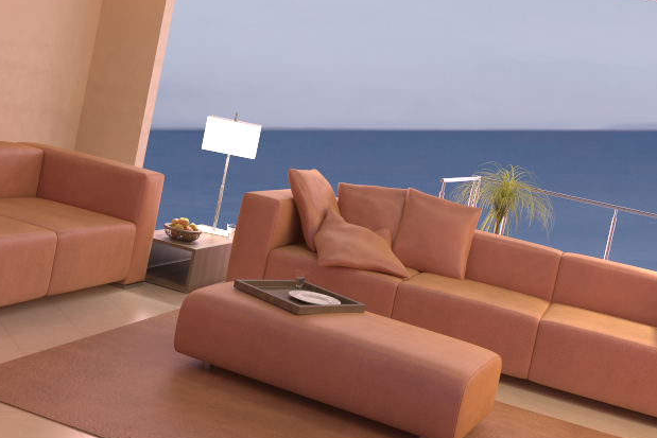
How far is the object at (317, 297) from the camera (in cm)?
423.6
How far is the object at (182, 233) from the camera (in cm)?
568.0
